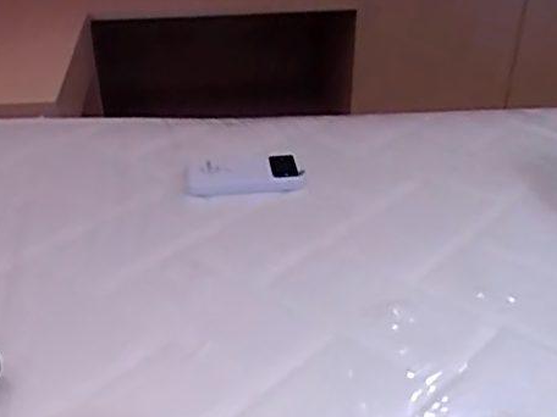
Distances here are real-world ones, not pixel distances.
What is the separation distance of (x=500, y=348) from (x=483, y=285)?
88mm

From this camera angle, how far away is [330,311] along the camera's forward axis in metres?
0.697

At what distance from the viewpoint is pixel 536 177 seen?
956 millimetres

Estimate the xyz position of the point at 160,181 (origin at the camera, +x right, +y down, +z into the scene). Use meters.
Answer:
(-0.156, -0.036, 0.940)

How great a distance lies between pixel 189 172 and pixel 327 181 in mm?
182

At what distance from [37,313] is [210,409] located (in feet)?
0.744

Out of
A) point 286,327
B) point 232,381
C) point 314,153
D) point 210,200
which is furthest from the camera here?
point 314,153

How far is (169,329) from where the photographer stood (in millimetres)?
672

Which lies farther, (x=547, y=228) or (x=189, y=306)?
(x=547, y=228)

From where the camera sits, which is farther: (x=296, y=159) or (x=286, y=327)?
(x=296, y=159)

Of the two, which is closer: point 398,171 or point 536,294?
point 536,294

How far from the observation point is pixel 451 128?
43.86 inches

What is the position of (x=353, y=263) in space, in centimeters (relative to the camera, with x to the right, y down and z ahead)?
(8.2, 6.0, 77.1)

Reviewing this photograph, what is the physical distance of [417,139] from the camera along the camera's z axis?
3.519 feet

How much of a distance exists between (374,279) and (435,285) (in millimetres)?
63

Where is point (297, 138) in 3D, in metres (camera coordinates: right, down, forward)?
(0.028, -0.104, 1.054)

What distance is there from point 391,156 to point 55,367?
564mm

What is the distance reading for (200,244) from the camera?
794 mm

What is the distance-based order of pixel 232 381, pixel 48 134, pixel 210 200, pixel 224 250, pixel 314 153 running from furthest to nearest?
1. pixel 48 134
2. pixel 314 153
3. pixel 210 200
4. pixel 224 250
5. pixel 232 381

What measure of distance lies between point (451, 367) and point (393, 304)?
10.1 cm

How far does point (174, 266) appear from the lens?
2.469ft

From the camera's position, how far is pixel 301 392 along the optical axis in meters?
0.600

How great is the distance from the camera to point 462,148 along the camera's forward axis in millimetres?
1052
